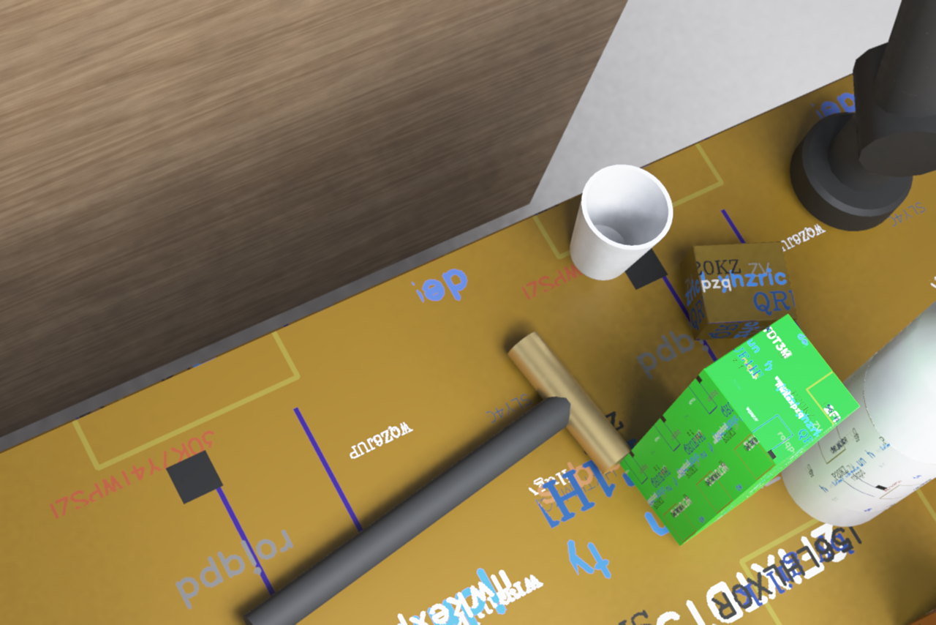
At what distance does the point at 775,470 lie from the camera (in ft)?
3.443

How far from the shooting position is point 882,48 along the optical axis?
3.894ft

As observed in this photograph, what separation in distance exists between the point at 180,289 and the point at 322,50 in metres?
0.442

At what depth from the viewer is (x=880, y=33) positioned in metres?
2.411

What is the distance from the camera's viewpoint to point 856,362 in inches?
49.04

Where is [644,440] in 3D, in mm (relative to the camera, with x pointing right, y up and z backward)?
(121, -87, -1123)

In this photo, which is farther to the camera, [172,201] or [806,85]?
[806,85]

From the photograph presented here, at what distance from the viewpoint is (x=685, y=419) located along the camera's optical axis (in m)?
1.056

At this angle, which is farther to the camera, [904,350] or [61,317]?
[61,317]

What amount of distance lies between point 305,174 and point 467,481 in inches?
26.28

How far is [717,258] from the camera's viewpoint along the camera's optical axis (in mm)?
1218

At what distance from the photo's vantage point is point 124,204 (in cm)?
156.0

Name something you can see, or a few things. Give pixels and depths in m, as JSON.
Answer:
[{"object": "hammer", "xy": [457, 483], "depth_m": 1.126}]

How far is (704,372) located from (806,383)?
0.210ft

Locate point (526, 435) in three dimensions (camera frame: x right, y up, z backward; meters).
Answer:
(0.041, -0.086, -1.148)

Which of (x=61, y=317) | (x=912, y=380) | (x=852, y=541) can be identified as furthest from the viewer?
(x=61, y=317)

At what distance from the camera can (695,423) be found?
1047 mm

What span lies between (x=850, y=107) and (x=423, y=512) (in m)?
0.506
